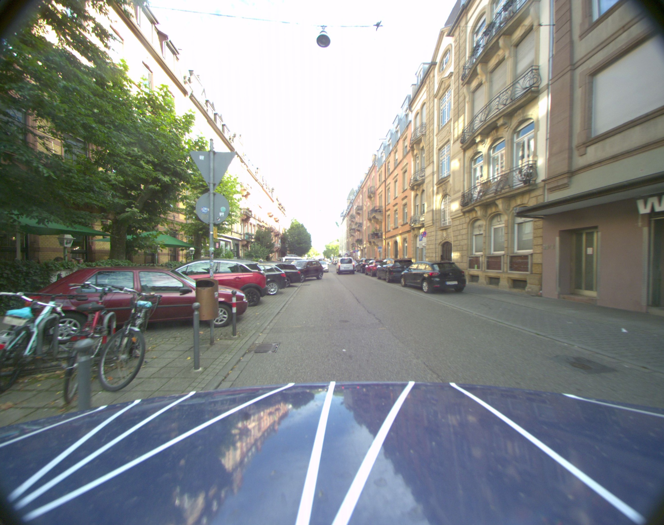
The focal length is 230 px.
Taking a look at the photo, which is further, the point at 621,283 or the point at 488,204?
the point at 488,204

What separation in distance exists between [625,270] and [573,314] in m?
1.67

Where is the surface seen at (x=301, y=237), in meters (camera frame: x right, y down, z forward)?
(-8.52, -7.36, 62.54)

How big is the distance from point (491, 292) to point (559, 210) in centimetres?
474

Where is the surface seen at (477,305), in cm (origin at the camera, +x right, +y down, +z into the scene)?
(496, 140, 803)

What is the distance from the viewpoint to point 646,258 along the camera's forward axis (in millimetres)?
5781

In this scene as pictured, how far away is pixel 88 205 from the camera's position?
5.29 metres

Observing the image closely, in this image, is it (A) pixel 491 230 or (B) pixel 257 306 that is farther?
(A) pixel 491 230

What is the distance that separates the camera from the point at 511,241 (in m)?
10.3

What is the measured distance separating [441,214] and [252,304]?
47.4 feet

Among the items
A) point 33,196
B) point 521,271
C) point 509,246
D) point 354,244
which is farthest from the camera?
point 354,244

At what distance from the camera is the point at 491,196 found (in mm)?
11351

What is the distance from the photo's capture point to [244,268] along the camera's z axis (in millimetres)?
7812

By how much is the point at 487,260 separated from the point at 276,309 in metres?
10.5

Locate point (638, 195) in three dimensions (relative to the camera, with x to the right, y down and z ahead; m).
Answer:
(7.07, -1.60, 5.40)

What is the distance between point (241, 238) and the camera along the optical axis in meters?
33.8

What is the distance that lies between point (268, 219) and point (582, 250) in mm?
50156

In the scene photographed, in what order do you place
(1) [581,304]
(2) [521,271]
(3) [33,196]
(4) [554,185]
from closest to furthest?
1. (3) [33,196]
2. (1) [581,304]
3. (4) [554,185]
4. (2) [521,271]

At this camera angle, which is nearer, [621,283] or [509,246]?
[621,283]

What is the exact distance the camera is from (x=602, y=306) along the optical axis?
679 centimetres

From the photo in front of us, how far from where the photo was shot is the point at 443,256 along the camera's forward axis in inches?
654

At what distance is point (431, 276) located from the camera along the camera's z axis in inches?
392

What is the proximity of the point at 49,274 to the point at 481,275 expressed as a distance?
16.4 m
